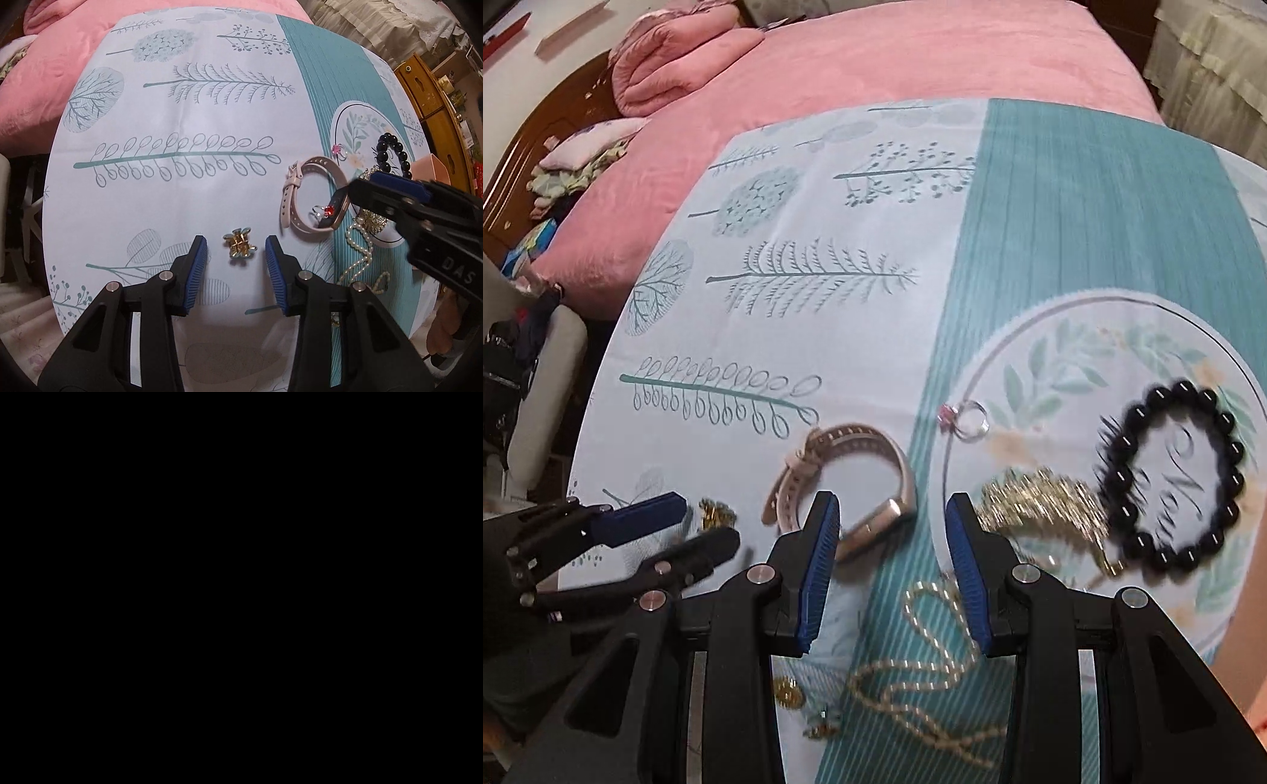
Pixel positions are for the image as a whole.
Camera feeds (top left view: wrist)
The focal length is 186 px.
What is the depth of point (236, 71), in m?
0.177
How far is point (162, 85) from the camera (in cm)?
15.9
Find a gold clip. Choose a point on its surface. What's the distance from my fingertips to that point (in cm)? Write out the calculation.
Where the fingertips would meet: at (236, 237), depth ≈ 13.1 cm
Gold clip: at (240, 246), depth ≈ 13.1 cm
Ahead = object depth - fingertip depth = 13.1 - 13.1 = 0.0 cm
Right of the fingertips ≈ 0.2 cm
Down from the fingertips ≈ 0.6 cm
Distance = sqrt(ahead^2 + right^2 + down^2) = sqrt(0.0^2 + 0.2^2 + 0.6^2) = 0.6 cm
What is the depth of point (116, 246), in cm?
12.2
